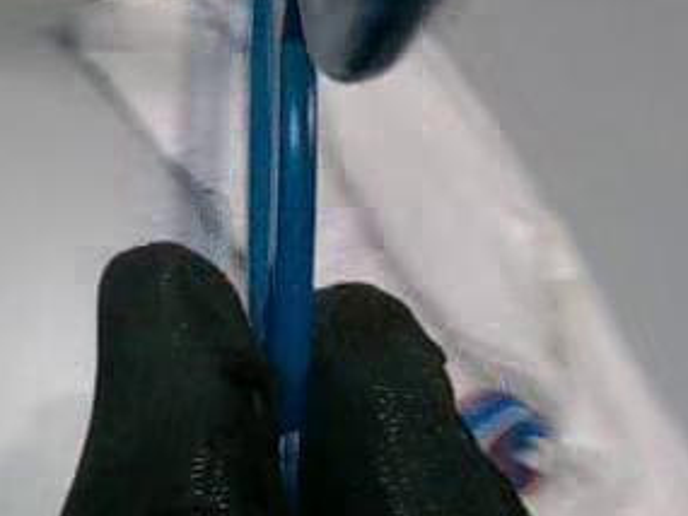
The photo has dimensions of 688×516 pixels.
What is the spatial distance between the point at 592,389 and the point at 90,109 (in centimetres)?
21.1

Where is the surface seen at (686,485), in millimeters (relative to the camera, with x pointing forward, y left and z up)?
(295, -96, -65)

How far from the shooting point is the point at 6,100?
0.366 m

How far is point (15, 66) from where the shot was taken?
38.2 cm

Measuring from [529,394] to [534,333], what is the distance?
1.34 inches

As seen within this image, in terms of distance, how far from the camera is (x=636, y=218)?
426mm

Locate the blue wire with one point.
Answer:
(290,80)

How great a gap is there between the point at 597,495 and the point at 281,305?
0.201 m

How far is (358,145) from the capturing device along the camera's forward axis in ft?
1.275

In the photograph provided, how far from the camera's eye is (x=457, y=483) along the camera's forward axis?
0.069 m

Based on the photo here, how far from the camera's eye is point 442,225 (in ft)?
1.174

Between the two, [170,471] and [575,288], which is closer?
[170,471]

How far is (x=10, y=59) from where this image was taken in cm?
38.5

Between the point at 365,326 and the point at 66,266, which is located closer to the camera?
the point at 365,326

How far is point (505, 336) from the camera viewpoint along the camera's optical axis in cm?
31.1

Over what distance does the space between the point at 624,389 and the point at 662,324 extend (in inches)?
2.74

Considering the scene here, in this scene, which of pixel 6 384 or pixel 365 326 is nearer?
pixel 365 326

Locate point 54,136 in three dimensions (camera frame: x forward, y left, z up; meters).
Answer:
(0.357, 0.111, 0.046)
